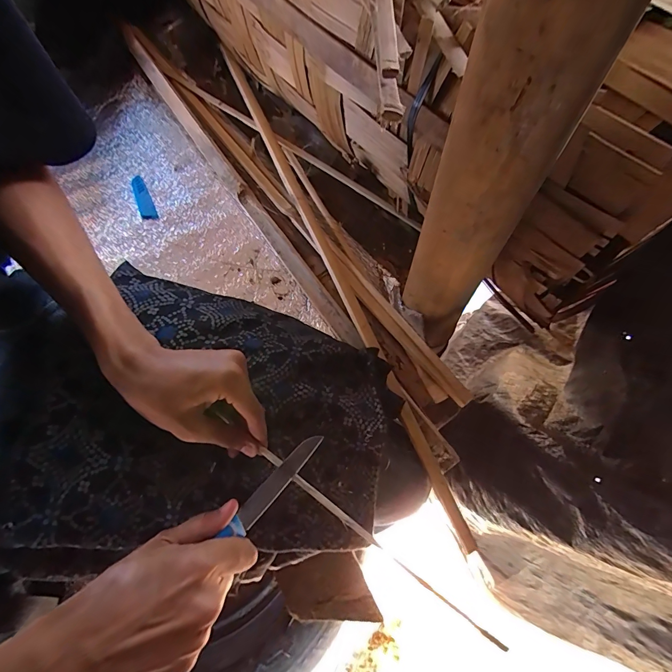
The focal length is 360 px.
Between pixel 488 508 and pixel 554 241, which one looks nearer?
pixel 554 241

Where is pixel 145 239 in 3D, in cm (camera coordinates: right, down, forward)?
(-28.5, -14.4, 54.2)

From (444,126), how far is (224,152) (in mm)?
402

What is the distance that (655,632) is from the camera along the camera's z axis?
1.133 feet

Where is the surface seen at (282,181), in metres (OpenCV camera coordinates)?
(-0.086, -0.248, 0.582)

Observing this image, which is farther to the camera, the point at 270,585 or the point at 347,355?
the point at 270,585

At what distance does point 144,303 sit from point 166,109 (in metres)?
0.515

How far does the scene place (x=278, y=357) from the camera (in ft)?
1.135

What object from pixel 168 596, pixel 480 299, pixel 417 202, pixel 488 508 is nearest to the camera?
pixel 168 596

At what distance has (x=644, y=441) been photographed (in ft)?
0.924

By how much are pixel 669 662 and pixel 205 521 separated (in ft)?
1.502

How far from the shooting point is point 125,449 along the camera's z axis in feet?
0.933

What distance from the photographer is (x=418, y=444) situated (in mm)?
405

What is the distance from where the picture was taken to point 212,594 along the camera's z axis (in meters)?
0.242

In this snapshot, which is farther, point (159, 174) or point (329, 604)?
point (159, 174)

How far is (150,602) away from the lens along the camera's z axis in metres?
0.229

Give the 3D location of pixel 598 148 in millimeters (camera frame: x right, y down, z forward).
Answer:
(203, -146, 281)

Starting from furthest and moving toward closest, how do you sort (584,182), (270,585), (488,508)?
(270,585), (488,508), (584,182)

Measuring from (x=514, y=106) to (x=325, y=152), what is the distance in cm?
51.7

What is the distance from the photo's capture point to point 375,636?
0.768 meters

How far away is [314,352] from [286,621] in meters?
0.433

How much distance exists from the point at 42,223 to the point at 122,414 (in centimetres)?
16.2

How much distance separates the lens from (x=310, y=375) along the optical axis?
34.8 centimetres
